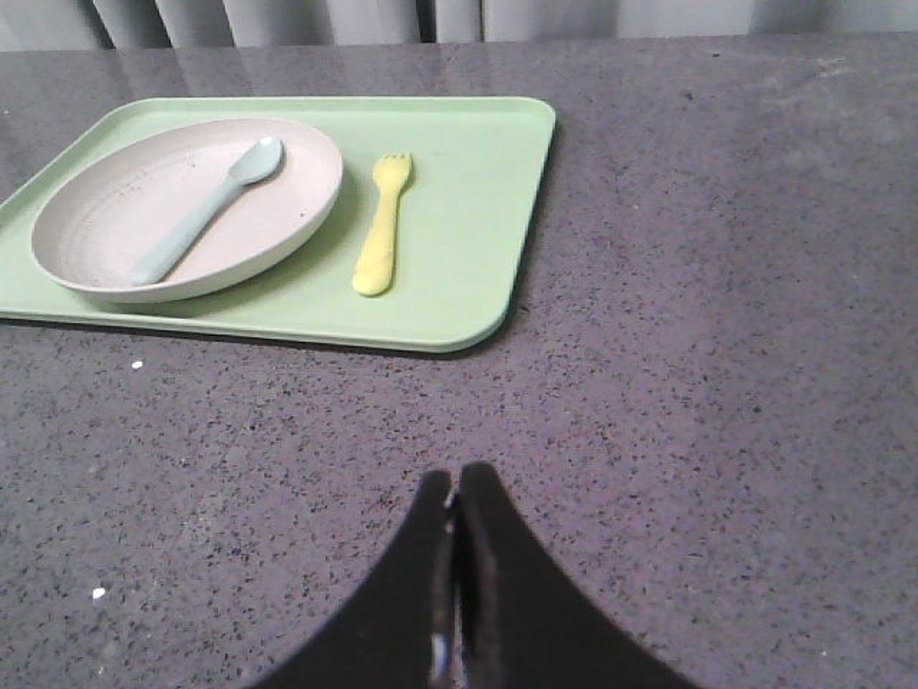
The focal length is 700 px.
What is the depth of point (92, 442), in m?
0.344
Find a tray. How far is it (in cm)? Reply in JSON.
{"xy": [479, 150], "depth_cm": 50.4}
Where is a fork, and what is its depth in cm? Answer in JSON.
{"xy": [375, 266], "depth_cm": 41.0}
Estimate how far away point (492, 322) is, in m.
0.353
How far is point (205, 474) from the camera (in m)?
0.323
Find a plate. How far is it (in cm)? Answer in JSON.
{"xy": [116, 208], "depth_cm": 48.7}
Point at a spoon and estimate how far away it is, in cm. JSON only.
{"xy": [260, 161], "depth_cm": 50.1}
